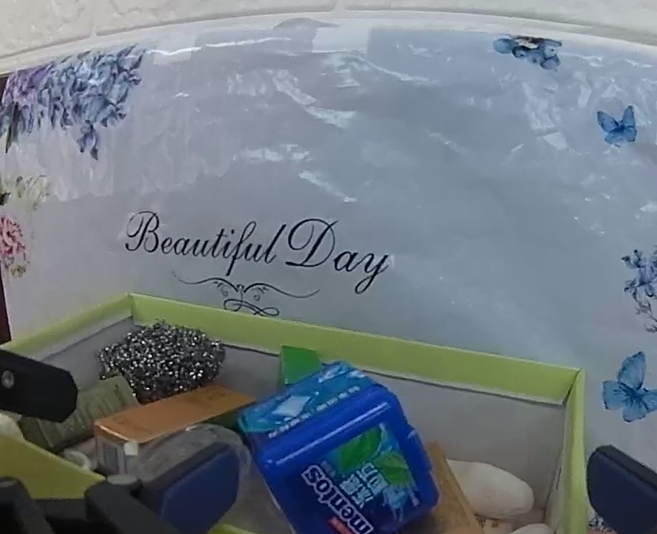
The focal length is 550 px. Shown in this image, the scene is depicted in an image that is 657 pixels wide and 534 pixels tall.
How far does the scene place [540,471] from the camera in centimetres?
24.6

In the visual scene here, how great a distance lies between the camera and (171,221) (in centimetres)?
32.0

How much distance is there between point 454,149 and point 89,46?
28.3cm

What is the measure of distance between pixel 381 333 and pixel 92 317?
0.575ft

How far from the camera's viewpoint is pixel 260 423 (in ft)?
0.652

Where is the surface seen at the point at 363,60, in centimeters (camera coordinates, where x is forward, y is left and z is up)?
(25.9, -1.5, 10.3)

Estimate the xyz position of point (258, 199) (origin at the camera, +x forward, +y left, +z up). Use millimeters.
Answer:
(294, 38, 37)

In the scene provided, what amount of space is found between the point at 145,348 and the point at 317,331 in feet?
0.314

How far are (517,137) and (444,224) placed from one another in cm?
5.4

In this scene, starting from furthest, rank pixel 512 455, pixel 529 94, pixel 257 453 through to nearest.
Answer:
pixel 512 455
pixel 529 94
pixel 257 453

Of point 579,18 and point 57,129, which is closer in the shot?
point 579,18

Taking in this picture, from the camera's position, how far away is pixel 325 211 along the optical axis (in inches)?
11.05

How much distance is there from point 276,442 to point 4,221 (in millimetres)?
334

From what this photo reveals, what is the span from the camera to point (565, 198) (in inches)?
9.17

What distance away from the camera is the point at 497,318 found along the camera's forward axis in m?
0.255

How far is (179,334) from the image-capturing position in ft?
0.954

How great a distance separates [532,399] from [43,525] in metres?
0.230

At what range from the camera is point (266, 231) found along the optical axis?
11.63 inches

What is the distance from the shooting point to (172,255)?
325 mm

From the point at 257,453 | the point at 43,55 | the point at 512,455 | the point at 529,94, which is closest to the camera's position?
the point at 257,453

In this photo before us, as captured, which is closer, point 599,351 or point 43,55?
point 599,351

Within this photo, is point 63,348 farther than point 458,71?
Yes

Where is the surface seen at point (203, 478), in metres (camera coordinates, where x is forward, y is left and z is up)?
(0.108, 0.028, -0.044)
